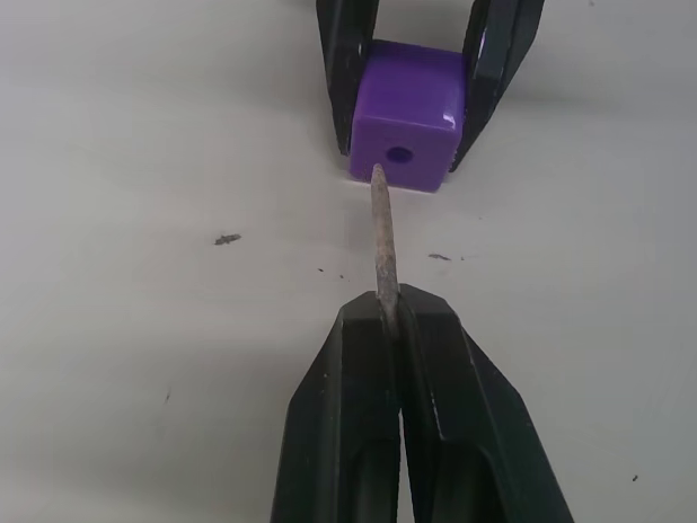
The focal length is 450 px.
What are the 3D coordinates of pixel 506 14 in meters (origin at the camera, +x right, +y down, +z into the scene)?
(0.039, -0.061, 0.107)

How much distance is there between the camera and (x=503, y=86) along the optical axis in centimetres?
11.3

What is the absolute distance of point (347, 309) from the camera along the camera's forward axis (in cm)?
8.0

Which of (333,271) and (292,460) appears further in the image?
(333,271)

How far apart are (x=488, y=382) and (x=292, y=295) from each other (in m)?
0.064

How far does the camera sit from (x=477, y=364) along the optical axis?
67mm

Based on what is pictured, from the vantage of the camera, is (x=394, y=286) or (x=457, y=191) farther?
(x=457, y=191)

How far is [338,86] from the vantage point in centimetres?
11.8

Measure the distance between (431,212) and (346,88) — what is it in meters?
0.043

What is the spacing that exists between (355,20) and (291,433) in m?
0.100

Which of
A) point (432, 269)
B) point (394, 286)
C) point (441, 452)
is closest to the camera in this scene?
point (441, 452)

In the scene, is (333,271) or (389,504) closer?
(389,504)

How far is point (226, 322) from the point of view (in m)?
0.115

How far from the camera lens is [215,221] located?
12.8 cm

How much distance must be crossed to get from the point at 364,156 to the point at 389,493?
9.0 cm

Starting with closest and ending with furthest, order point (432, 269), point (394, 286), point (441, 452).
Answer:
point (441, 452) → point (394, 286) → point (432, 269)

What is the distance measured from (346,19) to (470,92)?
37 millimetres

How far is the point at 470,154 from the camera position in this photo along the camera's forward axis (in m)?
0.141

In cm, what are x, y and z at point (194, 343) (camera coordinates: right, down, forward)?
(-3.9, 2.1, 11.2)

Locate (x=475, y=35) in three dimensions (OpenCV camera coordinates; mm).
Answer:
(33, -58, 113)

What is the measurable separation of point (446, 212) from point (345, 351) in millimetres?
77

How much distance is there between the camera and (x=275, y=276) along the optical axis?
121 millimetres

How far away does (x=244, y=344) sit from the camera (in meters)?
0.111
